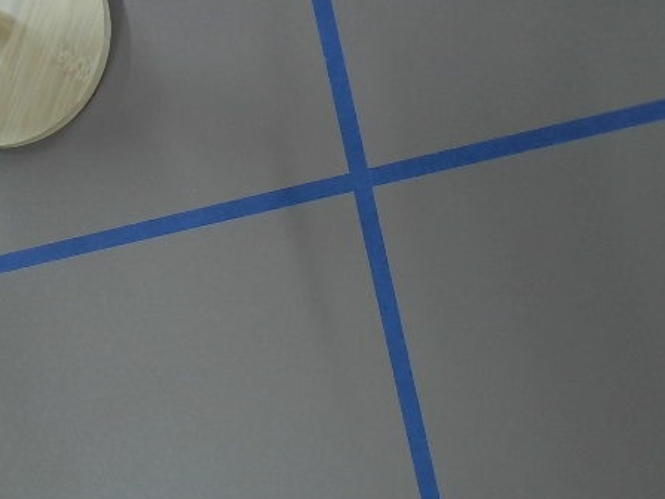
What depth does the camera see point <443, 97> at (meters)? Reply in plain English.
Point <443, 97> is at a depth of 0.369 m.
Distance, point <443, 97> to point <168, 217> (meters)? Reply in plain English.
Point <168, 217> lies at a distance from point <443, 97> of about 0.161 m.
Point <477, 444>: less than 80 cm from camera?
Yep.
